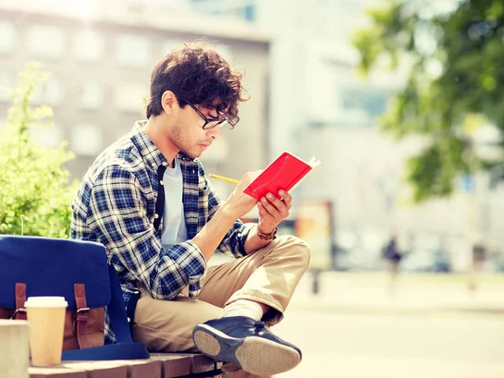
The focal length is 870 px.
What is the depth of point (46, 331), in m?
2.537
